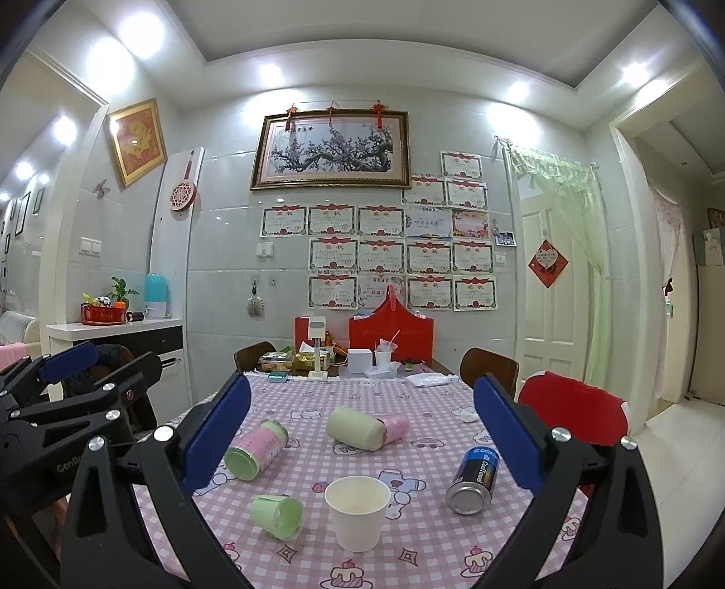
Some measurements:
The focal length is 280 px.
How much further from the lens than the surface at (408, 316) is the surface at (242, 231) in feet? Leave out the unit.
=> 0.7
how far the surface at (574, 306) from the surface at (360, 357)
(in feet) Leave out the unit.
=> 6.1
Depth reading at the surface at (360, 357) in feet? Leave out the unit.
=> 3.6
